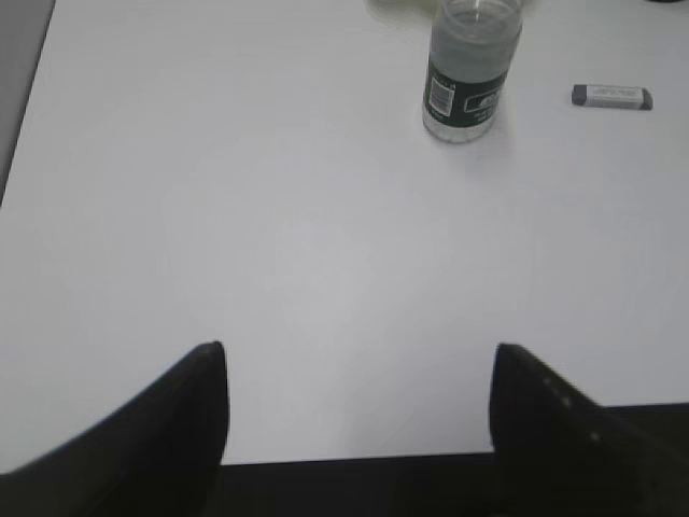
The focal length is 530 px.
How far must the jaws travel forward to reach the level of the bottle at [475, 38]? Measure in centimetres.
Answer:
around 26.2 centimetres
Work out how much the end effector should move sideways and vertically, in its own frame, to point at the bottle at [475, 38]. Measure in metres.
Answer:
right by 0.079 metres / up by 0.074 metres
